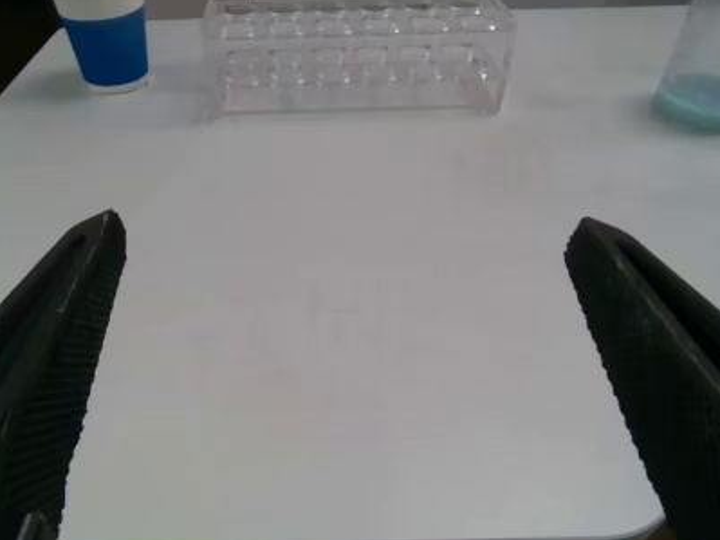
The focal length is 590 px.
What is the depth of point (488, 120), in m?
0.463
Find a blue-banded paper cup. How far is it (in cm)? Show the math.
Location: (103, 11)
Opposite edges: (70, 44), (142, 16)
Size in pixels = sqrt((142 - 70)^2 + (44 - 16)^2) = 77 px
Actual size: about 6.5 cm
Depth = focal length * actual size / size in pixels = 590 * 6.5 / 77 = 49.8 cm
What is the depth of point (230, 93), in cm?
47.5
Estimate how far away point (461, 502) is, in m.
0.227
